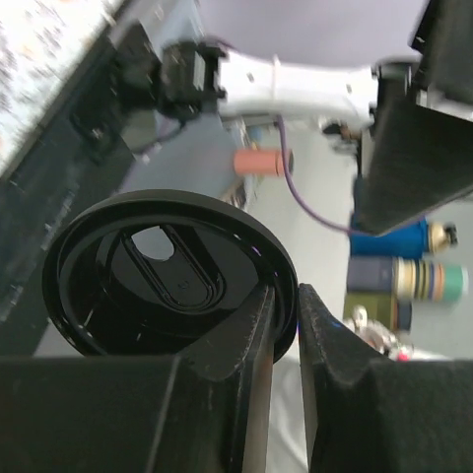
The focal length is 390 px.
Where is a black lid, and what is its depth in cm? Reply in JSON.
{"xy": [115, 300], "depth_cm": 15.7}
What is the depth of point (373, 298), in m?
2.37
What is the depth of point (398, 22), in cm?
66.8
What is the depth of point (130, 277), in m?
0.15
